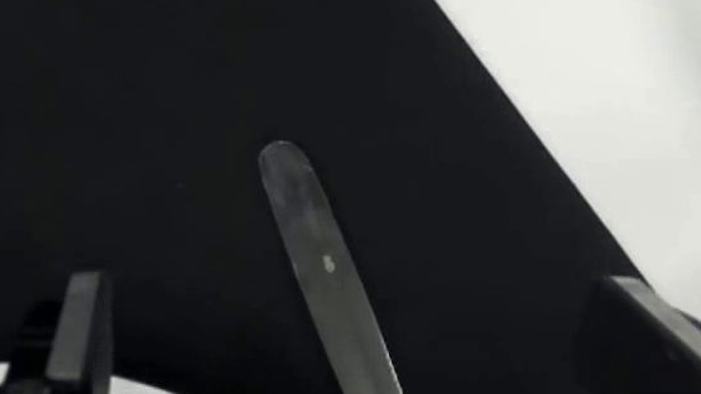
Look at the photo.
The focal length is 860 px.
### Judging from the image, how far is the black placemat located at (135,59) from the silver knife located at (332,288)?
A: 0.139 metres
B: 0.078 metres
B

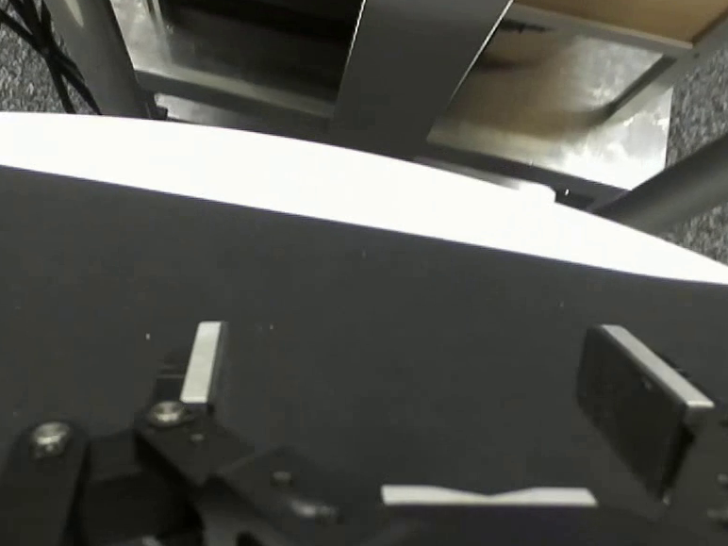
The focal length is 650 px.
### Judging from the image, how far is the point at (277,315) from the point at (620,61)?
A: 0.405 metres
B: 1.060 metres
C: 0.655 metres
C

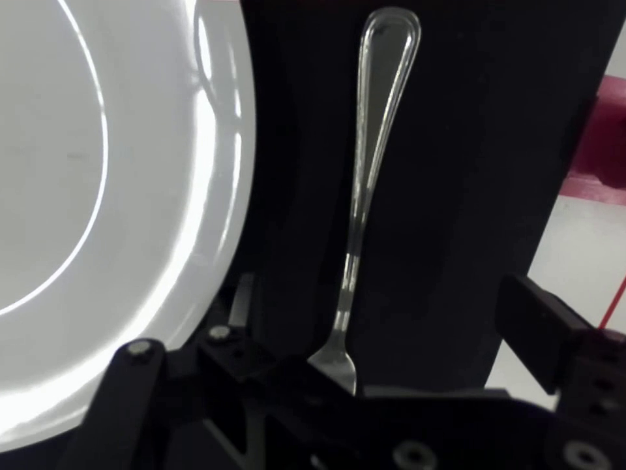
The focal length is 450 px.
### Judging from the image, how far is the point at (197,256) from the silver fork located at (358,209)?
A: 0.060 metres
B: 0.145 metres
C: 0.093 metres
A

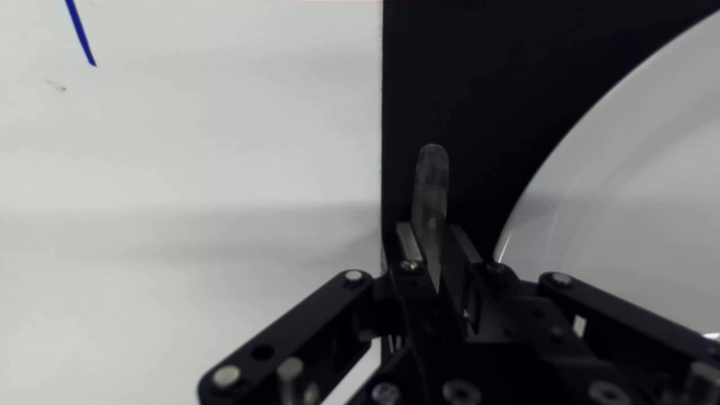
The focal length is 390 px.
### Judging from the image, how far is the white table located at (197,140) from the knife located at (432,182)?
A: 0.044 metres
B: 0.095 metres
B

